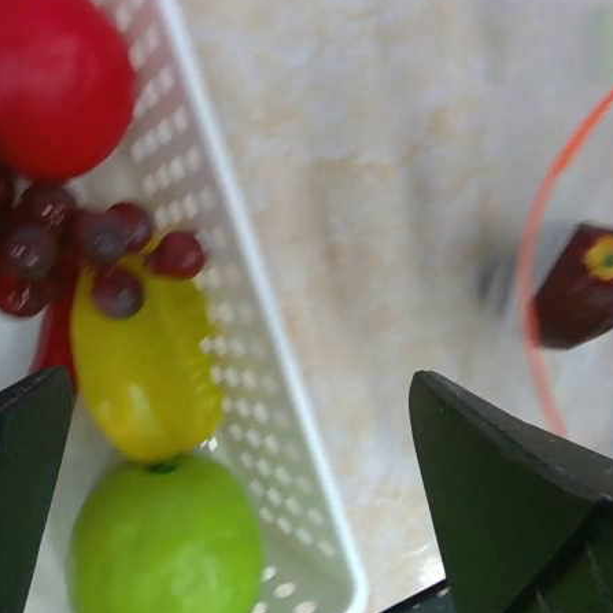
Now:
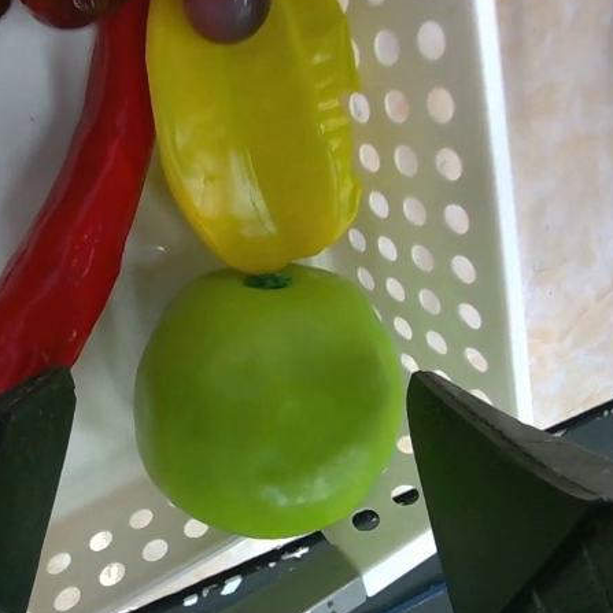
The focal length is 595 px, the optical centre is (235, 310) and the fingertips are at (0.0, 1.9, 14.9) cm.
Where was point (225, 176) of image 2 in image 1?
[125, 398]
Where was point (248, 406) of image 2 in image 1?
[142, 559]
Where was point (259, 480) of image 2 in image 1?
out of view
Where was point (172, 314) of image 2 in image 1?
[92, 495]
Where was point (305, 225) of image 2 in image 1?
[181, 427]
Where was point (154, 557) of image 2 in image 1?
out of view
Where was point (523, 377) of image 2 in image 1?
[345, 529]
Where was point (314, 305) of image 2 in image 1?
[189, 483]
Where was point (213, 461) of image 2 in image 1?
[114, 602]
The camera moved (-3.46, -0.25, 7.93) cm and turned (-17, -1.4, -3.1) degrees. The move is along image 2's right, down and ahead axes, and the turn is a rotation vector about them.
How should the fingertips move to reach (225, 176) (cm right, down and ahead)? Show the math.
Same point in image 1: (125, 398)
Lens distortion: small
Corrected for the turn = (125, 398) rotated by (17, 1.4, 3.1) degrees = (140, 215)
Disparity in x = 140 - 225 = -85 px
Pixels from centre = 140 - 235 = -95 px
Depth = (focal length * move right - pixels from centre * move ahead) / disparity = (595 * (-3.46) - (-95) * 7.93) / (-85) = (-2058.7 - (-753.35)) / (-85) = -1305.35 / (-85) = 15.4 cm
Right of the camera = (x - centre x) * depth / focal length = (225 - 235) * 15.4 / 595 = -0.3 cm
Down from the camera = (y - centre y) * depth / focal length = (176 - 310) * 15.4 / 595 = -3.5 cm
From the fingertips = (right, down, depth) - fingertips = (-0.3, -3.5, 15.4) - (0.0, 1.9, 14.9) = (-0.3, -5.4, 0.5) cm
Between the fingers? no
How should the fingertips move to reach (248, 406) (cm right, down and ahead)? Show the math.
Same point in image 1: (142, 559)
Lens distortion: small
Corrected for the turn = (142, 559) rotated by (17, 1.4, 3.1) degrees = (155, 365)
Disparity in x = 155 - 248 = -93 px
Pixels from centre = 155 - 235 = -80 px
Depth = (focal length * move right - pixels from centre * move ahead) / disparity = (595 * (-3.46) - (-80) * 7.93) / (-93) = (-2058.7 - (-634.4)) / (-93) = -1424.3 / (-93) = 15.3 cm
Right of the camera = (x - centre x) * depth / focal length = (248 - 235) * 15.3 / 595 = 0.3 cm
Down from the camera = (y - centre y) * depth / focal length = (406 - 310) * 15.3 / 595 = 2.5 cm
From the fingertips = (right, down, depth) - fingertips = (0.3, 2.5, 15.3) - (0.0, 1.9, 14.9) = (0.3, 0.6, 0.4) cm
Between the fingers? yes
